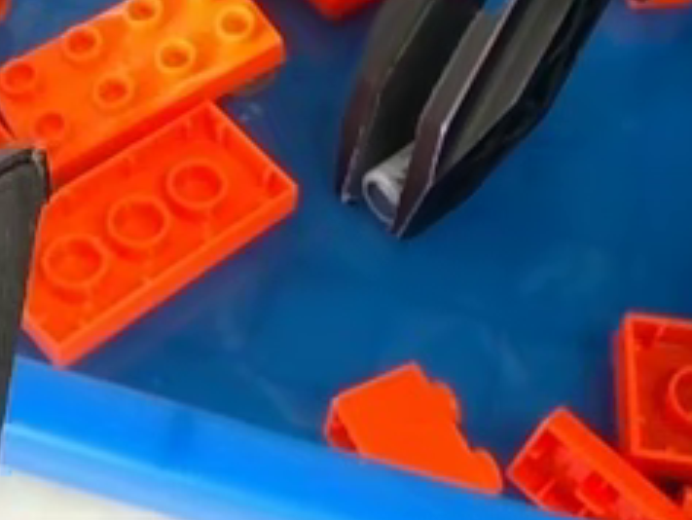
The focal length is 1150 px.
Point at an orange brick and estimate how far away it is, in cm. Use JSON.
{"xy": [185, 39], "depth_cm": 25.3}
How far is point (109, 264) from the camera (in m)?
0.22
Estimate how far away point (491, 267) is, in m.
0.24
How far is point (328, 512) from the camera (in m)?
0.16
